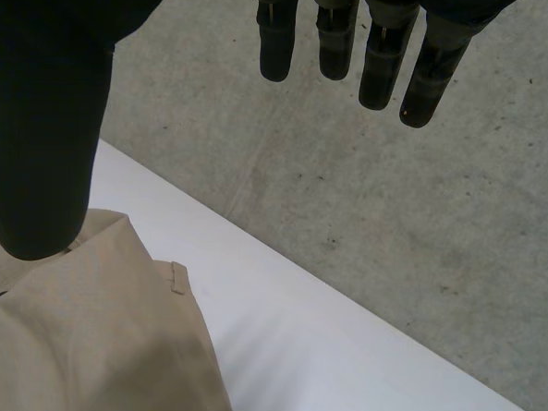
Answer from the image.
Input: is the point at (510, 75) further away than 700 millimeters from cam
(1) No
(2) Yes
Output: (1)
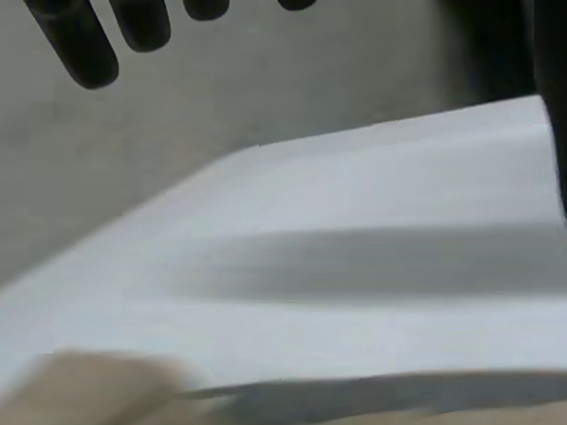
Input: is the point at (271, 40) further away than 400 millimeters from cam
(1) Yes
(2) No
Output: (1)
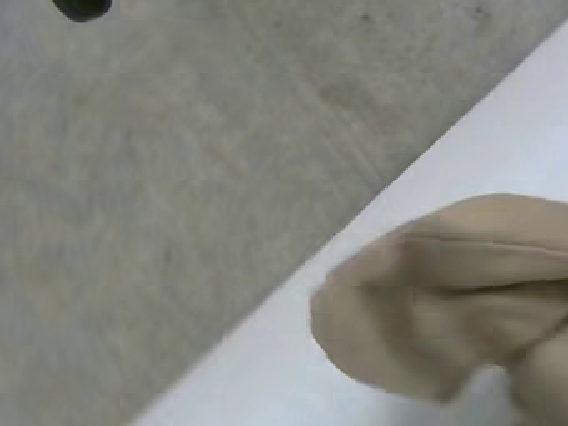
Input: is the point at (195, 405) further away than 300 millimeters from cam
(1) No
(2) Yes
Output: (2)
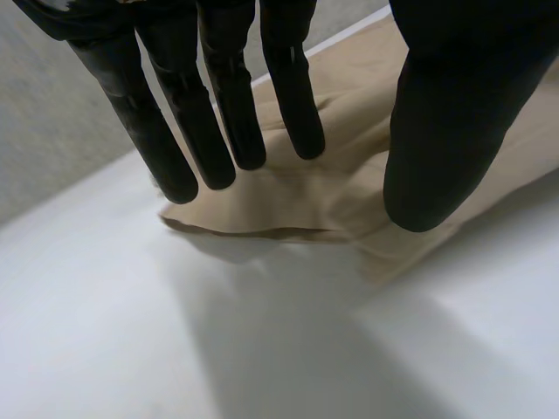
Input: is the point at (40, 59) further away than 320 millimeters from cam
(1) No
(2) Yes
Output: (2)
